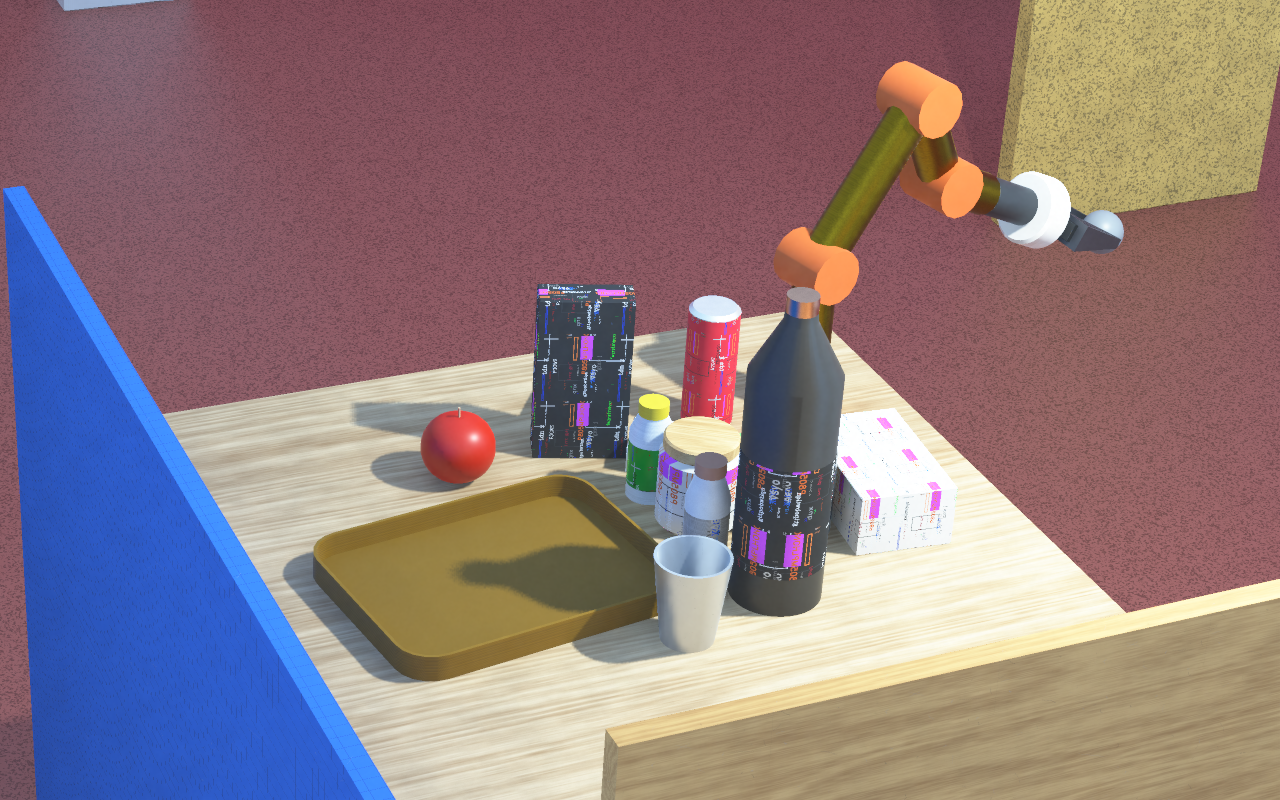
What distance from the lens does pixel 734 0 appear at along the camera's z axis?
6051mm

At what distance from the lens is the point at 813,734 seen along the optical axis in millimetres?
1839

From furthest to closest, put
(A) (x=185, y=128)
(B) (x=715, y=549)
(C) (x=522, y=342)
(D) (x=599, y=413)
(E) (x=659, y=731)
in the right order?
(A) (x=185, y=128), (C) (x=522, y=342), (D) (x=599, y=413), (B) (x=715, y=549), (E) (x=659, y=731)

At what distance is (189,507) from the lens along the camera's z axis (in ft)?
7.353

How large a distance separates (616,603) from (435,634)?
166 millimetres

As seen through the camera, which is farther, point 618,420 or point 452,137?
point 452,137

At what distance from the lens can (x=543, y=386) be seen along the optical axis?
2.813 metres

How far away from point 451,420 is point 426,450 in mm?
38

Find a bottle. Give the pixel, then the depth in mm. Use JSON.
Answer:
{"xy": [646, 448], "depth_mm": 2758}

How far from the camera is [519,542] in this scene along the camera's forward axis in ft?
8.893

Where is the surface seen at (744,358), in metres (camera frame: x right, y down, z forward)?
(0.112, -0.044, 3.062)

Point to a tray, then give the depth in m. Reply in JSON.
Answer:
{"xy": [490, 576], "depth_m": 2.657}

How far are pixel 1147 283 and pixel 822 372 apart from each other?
2587 millimetres

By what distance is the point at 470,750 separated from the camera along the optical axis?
2426 millimetres

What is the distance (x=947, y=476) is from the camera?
2.746 meters

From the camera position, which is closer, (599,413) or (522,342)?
(599,413)

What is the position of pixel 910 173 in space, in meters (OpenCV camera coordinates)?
(0.280, -0.235, 2.967)

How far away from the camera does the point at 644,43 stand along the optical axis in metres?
5.815
